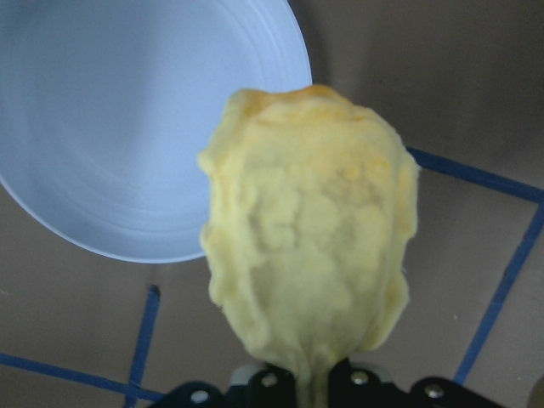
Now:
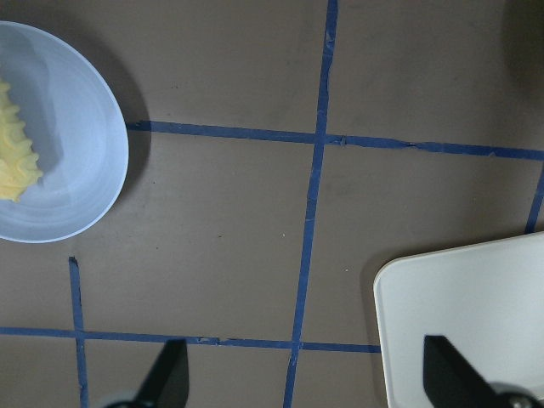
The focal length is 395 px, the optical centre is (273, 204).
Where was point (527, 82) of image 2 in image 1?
out of view
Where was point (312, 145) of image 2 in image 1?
[535, 205]
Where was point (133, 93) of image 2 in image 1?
[317, 77]
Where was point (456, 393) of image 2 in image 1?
on the gripper
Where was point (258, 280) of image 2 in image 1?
[400, 368]
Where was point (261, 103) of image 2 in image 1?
[489, 132]
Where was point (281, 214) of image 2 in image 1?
[462, 289]
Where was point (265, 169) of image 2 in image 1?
[462, 224]
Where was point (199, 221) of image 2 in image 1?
hidden
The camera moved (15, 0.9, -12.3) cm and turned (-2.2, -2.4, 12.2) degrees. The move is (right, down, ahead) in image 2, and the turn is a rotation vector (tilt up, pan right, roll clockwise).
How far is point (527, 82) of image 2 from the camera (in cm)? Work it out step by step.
In image 1: out of view, so can't triangulate
Estimated depth ≈ 37.6 cm
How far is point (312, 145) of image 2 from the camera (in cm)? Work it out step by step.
In image 1: (535, 205)
Lens distortion: small
Without the rotation = (535, 205) rotated by (2.2, 2.4, -12.2) degrees = (553, 131)
Parallax in x = 553 - 312 = 241 px
Pixels from centre = 553 - 273 = 280 px
Depth = (focal length · move right - pixels from centre · move ahead) / parallax = (395 · 15 - 280 · (-12.3)) / 241 = (5925 - (-3444)) / 241 = 9369 / 241 = 38.9 cm
